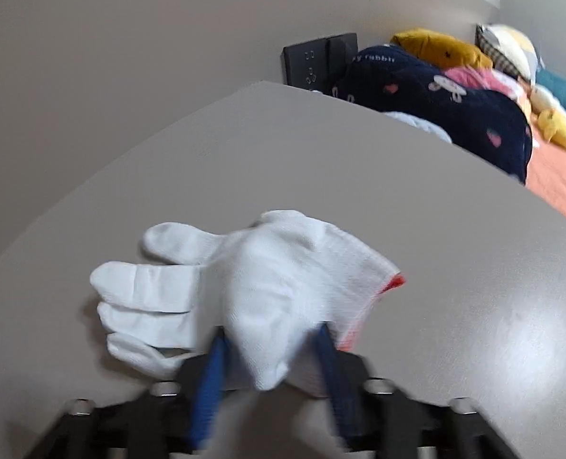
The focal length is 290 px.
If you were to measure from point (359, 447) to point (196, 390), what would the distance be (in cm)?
4.8

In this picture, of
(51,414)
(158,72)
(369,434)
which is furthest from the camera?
(158,72)

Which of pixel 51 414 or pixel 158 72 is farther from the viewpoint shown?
pixel 158 72

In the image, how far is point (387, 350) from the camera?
11.8cm

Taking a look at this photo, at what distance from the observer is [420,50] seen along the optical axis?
438mm

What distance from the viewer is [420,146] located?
0.22m

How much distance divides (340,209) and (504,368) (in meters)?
0.13

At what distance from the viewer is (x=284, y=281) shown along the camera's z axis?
11.0cm

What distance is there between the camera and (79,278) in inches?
6.40

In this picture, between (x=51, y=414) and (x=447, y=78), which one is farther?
(x=447, y=78)

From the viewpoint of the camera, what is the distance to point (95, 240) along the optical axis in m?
0.18

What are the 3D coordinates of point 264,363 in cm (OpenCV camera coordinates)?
(-0.6, 4.6, 9.3)

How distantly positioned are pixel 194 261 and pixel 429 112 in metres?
0.31

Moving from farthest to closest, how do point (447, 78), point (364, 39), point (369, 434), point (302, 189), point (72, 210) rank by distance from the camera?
point (364, 39)
point (447, 78)
point (72, 210)
point (302, 189)
point (369, 434)

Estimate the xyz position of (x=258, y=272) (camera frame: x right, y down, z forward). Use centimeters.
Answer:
(-0.9, 1.6, 11.1)

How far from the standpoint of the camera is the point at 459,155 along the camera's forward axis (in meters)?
0.21

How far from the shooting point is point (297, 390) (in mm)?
111

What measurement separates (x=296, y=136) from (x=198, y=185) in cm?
9.3

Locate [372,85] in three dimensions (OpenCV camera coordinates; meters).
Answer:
(0.123, -0.199, 0.352)

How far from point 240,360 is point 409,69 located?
0.40 meters

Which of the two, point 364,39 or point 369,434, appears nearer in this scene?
point 369,434

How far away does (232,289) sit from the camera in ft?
0.35

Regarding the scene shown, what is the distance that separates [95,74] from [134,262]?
0.19 metres
